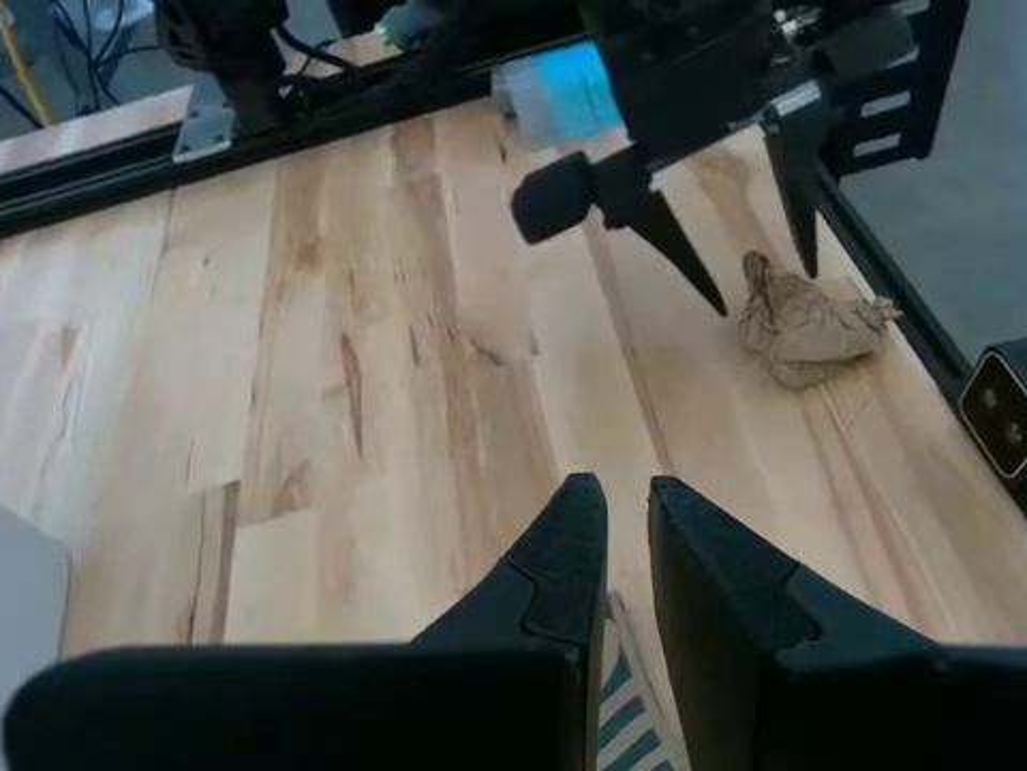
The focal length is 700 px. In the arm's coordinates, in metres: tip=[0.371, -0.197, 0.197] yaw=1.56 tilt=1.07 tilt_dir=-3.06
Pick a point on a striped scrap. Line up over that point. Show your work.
Striped scrap: pixel (627, 718)
Going straight down, the gripper lands: below the picture
Error right in the picture: about -0.020 m
Error up in the picture: about 0.017 m
Picture right, in the arm's axes = (cos(yaw), sin(yaw)) = (cos(1.56), sin(1.56)) = (0.011, 1.000)
Picture up, in the arm's axes = (-sin(yaw), cos(yaw)) = (-1.000, 0.011)
Move = error right * picture right + error up * picture up = -0.020 * (0.011, 1.000) + 0.017 * (-1.000, 0.011) = (-0.017, -0.020) m
Target = tip + move = (0.371, -0.197) + (-0.017, -0.020) = (0.354, -0.217) m
Length of the move = sqrt((-0.017)^2 + (-0.020)^2) = 0.026 m
Lined up already (within 0.02 m)? 0.026 >= 0.02, so no
